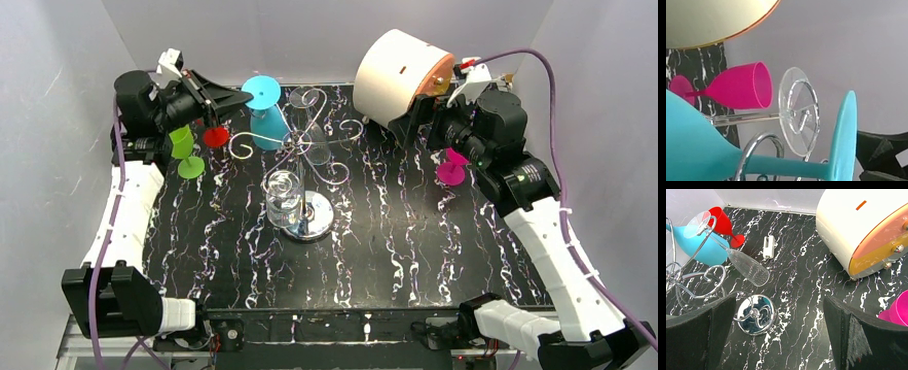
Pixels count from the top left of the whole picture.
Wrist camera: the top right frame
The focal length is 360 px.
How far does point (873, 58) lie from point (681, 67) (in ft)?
1.361

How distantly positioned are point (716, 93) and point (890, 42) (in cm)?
40.8

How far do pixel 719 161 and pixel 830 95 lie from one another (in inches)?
28.12

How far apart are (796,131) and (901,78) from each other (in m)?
0.621

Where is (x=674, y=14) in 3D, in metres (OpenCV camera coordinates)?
(-0.141, -0.095, 0.495)

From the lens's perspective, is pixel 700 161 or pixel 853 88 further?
pixel 853 88

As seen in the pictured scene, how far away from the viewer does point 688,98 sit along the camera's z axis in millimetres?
718

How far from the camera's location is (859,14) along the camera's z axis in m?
0.843

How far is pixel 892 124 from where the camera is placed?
32.08 inches

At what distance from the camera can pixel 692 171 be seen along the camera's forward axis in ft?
0.533

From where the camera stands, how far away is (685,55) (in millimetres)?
742

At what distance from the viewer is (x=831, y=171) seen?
0.129m

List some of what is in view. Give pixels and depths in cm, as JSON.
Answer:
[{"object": "foot disc", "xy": [841, 145], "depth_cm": 14.5}]

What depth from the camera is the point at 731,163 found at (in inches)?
6.62

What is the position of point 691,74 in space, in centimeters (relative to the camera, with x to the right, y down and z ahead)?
(-18.7, -2.9, 74.9)

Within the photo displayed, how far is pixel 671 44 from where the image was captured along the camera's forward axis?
54.0 centimetres

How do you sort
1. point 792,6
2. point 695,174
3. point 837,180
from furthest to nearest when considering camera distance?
point 792,6 → point 695,174 → point 837,180

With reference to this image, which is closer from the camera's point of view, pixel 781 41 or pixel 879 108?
pixel 879 108
